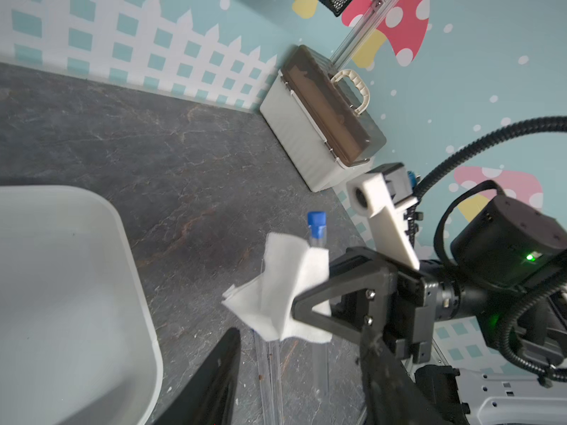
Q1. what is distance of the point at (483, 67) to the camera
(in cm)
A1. 52.0cm

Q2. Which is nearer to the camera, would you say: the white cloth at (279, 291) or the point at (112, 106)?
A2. the white cloth at (279, 291)

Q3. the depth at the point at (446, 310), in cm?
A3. 21.2cm

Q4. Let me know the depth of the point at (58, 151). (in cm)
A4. 34.7cm

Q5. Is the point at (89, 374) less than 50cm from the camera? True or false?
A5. true

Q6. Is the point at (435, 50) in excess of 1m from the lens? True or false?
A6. false

